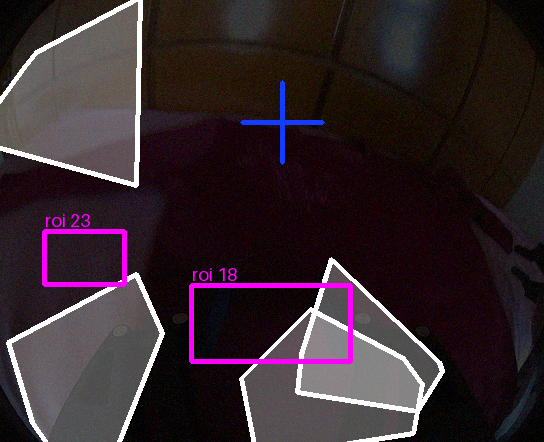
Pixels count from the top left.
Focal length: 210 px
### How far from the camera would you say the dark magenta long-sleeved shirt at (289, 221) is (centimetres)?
17.1

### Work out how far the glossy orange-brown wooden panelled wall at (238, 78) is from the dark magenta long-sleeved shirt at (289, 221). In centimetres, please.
36.4

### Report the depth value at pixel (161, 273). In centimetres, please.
12.4

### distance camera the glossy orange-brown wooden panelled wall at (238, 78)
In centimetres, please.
35.2

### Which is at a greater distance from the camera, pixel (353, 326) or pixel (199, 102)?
pixel (199, 102)

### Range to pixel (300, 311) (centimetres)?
12.8

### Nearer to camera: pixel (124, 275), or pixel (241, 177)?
pixel (124, 275)

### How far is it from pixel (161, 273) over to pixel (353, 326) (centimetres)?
11.7

